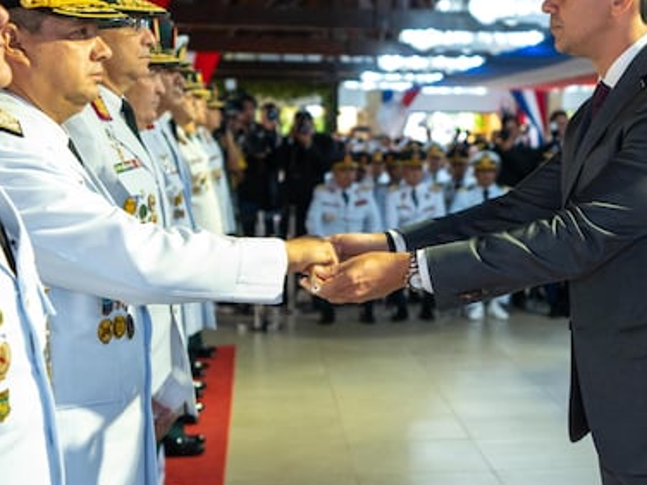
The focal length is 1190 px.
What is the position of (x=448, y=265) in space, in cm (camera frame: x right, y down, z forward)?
(25, 5, 235)

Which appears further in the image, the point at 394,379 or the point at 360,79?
the point at 360,79

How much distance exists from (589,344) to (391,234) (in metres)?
0.67

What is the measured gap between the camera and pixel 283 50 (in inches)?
934

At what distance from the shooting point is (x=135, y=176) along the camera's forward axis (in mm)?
3211

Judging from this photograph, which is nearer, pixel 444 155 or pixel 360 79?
pixel 444 155

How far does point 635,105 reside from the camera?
225cm

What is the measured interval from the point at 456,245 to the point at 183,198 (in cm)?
295

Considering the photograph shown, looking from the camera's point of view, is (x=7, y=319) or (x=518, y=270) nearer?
(x=7, y=319)

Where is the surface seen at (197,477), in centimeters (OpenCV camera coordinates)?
(-54, 102, 533)

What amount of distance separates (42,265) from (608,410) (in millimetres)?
1092

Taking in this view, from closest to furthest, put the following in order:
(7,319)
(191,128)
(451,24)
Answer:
(7,319) < (191,128) < (451,24)

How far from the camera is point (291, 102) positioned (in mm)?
37852

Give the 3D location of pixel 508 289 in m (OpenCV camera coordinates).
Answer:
(0.38, 0.10, 2.40)

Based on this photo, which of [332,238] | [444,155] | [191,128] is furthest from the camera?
[444,155]

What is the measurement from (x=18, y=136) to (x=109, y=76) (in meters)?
1.30

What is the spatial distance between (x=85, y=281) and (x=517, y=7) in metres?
8.79

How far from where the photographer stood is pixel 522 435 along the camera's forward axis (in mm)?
5837

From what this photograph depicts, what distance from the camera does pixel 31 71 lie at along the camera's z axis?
2.47 metres

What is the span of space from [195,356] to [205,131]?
6.77ft

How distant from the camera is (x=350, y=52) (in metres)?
23.6

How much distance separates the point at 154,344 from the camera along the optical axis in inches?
127

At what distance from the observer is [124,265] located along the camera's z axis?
216 centimetres
